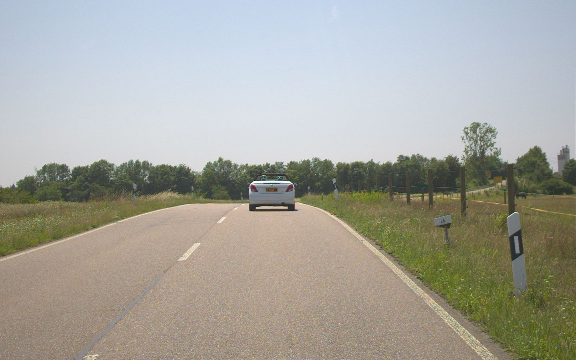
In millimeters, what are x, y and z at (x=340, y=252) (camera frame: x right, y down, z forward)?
(913, 1264, 17093)

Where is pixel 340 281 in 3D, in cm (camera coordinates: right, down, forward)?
(69, 132, 1299)

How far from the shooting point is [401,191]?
1551 inches

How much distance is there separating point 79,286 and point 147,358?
16.2 feet

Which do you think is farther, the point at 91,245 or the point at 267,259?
the point at 91,245

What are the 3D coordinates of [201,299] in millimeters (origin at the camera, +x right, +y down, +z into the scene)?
(-933, 1341, 11298)

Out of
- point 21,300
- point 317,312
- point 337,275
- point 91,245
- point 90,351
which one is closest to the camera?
point 90,351

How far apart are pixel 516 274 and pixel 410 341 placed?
153 inches

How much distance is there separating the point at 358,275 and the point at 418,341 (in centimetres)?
506

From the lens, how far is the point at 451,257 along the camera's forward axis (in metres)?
13.9

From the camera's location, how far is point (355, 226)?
2435 cm

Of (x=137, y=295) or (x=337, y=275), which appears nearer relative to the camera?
(x=137, y=295)

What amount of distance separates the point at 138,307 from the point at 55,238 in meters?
11.4

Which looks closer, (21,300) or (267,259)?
(21,300)

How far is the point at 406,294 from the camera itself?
38.3 ft

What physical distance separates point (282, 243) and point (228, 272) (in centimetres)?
504

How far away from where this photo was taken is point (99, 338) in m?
8.81

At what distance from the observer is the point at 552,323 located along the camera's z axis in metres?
8.30

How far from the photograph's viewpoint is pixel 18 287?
12566 mm

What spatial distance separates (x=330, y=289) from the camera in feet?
39.8

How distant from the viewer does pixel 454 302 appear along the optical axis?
435 inches

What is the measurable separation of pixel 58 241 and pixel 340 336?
1316 cm

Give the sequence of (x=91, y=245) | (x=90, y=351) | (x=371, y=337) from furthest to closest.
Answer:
(x=91, y=245), (x=371, y=337), (x=90, y=351)
